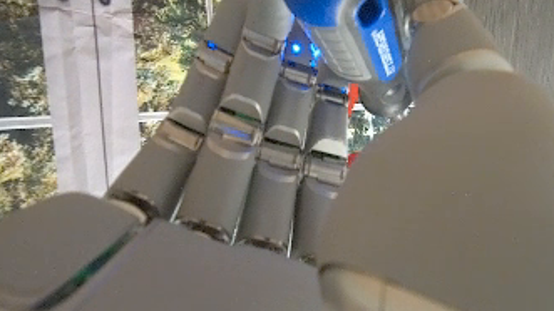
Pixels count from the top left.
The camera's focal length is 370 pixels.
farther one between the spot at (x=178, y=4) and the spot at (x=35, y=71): spot at (x=178, y=4)
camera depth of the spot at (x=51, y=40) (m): 0.48
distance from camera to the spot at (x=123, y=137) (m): 0.54
